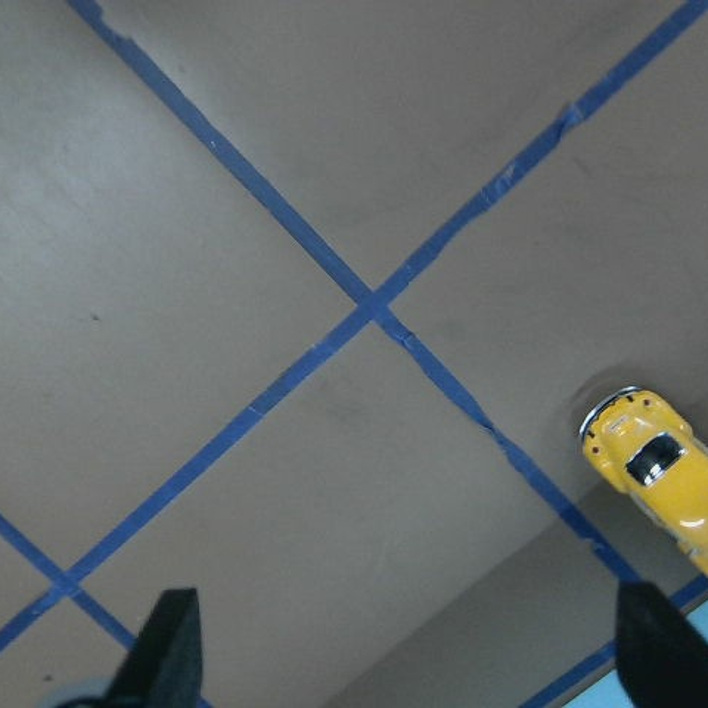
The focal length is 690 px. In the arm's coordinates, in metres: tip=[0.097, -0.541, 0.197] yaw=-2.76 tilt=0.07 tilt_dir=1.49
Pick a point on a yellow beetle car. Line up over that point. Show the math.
Yellow beetle car: pixel (646, 450)
Going straight down, the gripper lands at: (388, 396)
Error right in the picture ≈ 0.125 m
Error up in the picture ≈ -0.021 m
Picture right, in the arm's axes = (cos(yaw), sin(yaw)) = (cos(-2.76), sin(-2.76)) = (-0.928, -0.372)
Picture up, in the arm's axes = (-sin(yaw), cos(yaw)) = (0.372, -0.928)
Move = error right · picture right + error up · picture up = 0.125 · (-0.928, -0.372) + (-0.021) · (0.372, -0.928) = (-0.124, -0.027) m
New position = tip + move = (0.097, -0.541) + (-0.124, -0.027) = (-0.027, -0.568) m
Distance to move = √((-0.124)² + (-0.027)²) = 0.127 m
Already lined up (within 0.02 m)? 0.127 ≥ 0.02, so no
